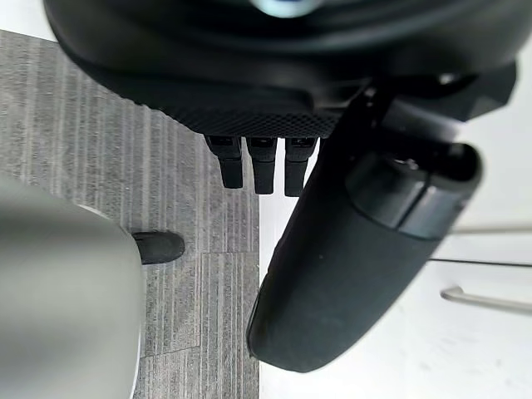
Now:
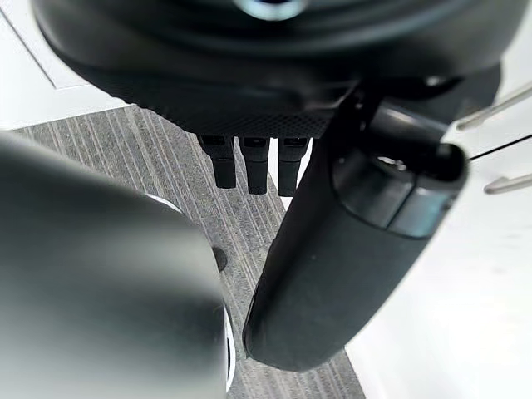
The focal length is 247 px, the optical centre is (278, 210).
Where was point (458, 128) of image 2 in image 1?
hidden
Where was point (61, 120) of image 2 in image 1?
hidden
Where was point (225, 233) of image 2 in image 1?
[193, 226]
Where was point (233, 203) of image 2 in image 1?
[214, 201]
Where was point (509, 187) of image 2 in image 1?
[463, 300]
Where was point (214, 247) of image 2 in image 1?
[176, 235]
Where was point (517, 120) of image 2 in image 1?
[489, 251]
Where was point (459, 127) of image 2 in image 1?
hidden
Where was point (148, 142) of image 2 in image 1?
hidden
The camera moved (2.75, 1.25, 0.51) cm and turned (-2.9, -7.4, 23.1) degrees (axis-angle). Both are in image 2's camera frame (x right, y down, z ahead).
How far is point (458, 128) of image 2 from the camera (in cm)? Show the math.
Same point in image 1: hidden, so can't triangulate
Depth by eye ~ 22.2 cm
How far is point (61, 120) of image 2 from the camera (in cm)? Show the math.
Same point in image 1: hidden, so can't triangulate
Depth by eye ~ 55.2 cm
